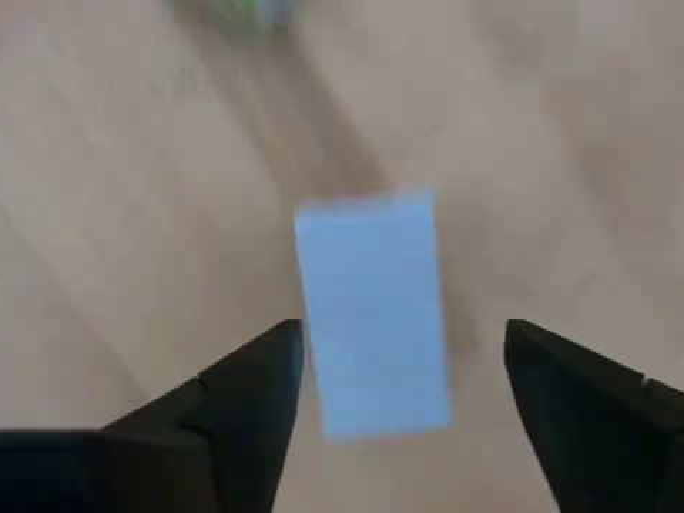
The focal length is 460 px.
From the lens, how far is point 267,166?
0.125 m

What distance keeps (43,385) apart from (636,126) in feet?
0.609

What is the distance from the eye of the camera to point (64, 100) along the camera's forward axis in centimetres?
12.1

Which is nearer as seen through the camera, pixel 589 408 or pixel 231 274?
pixel 589 408

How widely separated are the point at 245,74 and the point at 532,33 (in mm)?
76

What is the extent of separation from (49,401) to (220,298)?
6.1 centimetres

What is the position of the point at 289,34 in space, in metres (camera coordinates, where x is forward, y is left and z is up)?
(0.118, 0.013, 0.057)

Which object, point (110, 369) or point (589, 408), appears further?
point (110, 369)

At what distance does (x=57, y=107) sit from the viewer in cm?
12.1

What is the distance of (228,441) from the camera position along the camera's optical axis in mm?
63

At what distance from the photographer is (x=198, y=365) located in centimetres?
13.7

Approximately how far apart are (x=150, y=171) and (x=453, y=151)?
82 millimetres

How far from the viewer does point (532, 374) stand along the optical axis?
0.294 feet

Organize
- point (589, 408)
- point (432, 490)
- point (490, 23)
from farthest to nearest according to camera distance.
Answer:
point (432, 490) > point (490, 23) > point (589, 408)

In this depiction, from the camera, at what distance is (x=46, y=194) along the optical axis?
0.126 meters

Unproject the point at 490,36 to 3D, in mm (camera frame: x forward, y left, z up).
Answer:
(119, -39, 58)

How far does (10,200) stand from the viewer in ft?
0.412

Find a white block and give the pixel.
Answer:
[374,309]
